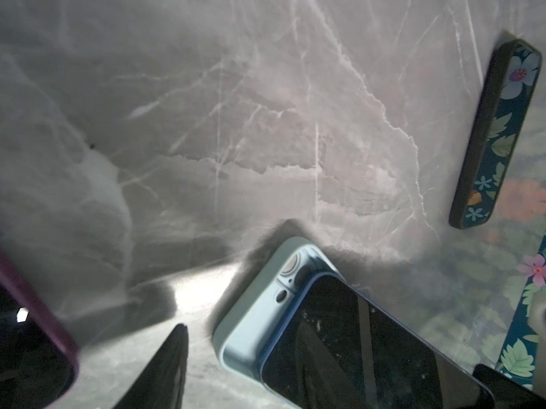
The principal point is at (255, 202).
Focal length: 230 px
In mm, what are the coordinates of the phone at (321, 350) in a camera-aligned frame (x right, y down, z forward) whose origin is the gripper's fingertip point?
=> [27, -5, -17]
